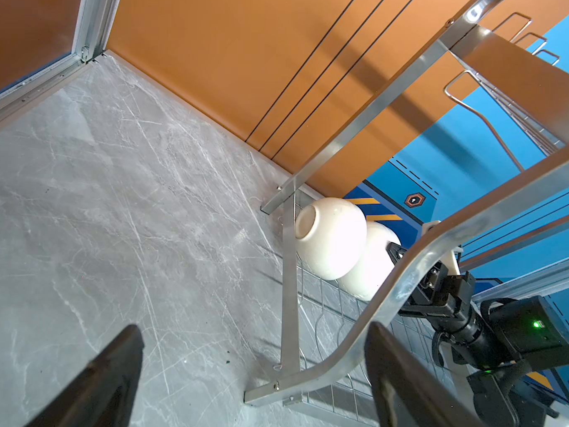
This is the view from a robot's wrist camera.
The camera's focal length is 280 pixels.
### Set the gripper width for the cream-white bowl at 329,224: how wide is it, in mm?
92

